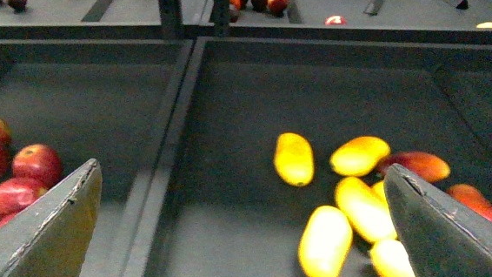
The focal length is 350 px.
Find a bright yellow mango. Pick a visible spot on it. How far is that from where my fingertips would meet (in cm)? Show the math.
Where the fingertips would meet: pixel (241, 174), depth ≈ 10.0 cm
Bright yellow mango: pixel (294, 161), depth ≈ 60.5 cm
Forward = object depth − fingertip depth = 60.5 − 10.0 = 50.5 cm
Right of the fingertips ≈ 13.2 cm
Down from the fingertips ≈ 9.1 cm
Distance = √(forward² + right² + down²) = √(50.5² + 13.2² + 9.1²) = 53.0 cm
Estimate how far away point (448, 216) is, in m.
0.077
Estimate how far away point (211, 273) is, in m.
0.487
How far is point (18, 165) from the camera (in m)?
0.570
